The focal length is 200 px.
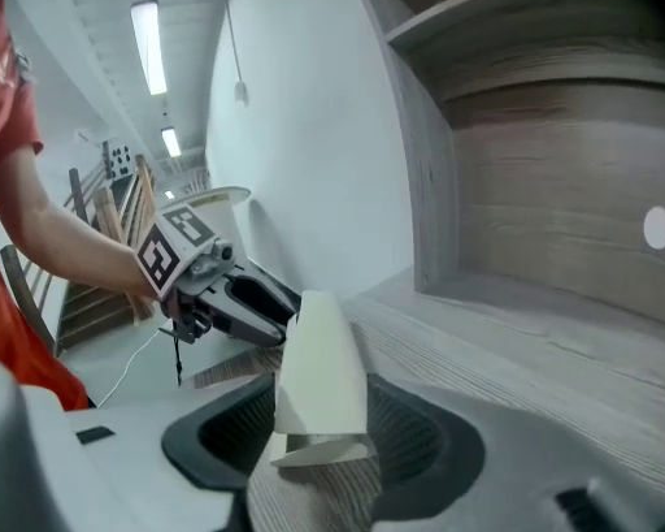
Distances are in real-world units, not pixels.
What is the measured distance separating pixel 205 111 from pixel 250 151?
2.182 metres

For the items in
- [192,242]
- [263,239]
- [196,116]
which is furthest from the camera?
[196,116]

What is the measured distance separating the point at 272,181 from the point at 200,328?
938 millimetres

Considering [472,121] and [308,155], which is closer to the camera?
[472,121]

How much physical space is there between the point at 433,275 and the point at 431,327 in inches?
3.93

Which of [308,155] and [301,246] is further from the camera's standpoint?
[301,246]

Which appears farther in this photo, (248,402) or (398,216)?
(398,216)

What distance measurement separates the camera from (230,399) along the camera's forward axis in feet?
0.195

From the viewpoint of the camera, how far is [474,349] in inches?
6.14

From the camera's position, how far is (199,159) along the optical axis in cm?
371.8

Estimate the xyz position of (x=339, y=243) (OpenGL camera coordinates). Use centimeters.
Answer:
(2.5, 7.5, -66.3)

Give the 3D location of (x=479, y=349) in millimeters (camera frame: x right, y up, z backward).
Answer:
(142, -76, -154)

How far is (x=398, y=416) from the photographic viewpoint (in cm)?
6.4

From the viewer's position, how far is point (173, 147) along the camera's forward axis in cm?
259.4

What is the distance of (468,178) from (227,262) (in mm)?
377

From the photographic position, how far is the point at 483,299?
8.81 inches

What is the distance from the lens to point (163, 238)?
0.152 meters

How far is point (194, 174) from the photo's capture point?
4147 millimetres

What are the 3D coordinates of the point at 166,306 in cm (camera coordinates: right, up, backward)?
(-17.9, -4.1, -16.9)

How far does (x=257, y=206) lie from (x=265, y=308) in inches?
49.26

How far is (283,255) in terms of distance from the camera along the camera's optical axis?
1201mm

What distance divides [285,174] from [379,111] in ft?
1.843

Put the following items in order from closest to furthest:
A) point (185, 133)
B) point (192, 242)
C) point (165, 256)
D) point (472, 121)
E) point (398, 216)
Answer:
point (165, 256), point (192, 242), point (472, 121), point (398, 216), point (185, 133)
